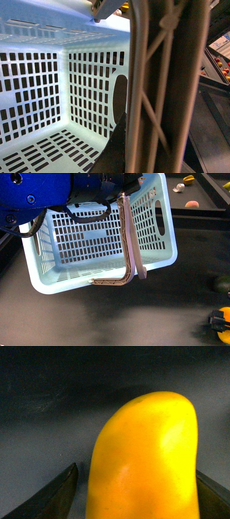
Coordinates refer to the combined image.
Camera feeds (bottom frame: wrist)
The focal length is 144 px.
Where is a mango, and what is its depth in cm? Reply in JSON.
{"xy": [143, 461], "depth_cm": 6.7}
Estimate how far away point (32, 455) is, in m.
0.108
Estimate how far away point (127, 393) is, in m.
0.111
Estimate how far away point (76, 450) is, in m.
0.108
